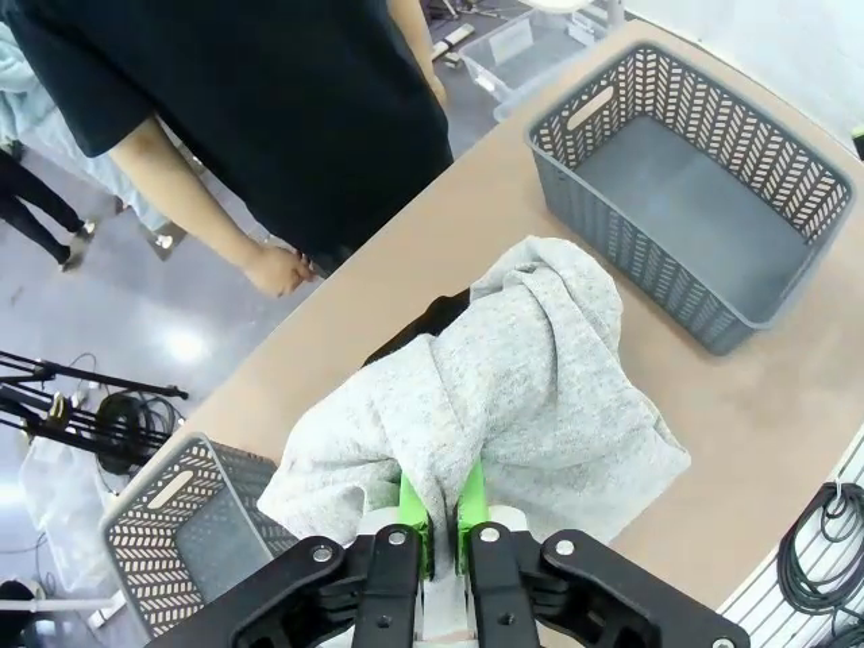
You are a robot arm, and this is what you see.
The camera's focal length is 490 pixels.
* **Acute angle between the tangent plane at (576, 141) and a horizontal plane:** 86 degrees
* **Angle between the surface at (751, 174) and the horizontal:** 89 degrees
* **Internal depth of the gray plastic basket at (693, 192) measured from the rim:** 11.9 cm
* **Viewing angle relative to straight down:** 25 degrees
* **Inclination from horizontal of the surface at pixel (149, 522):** 87 degrees
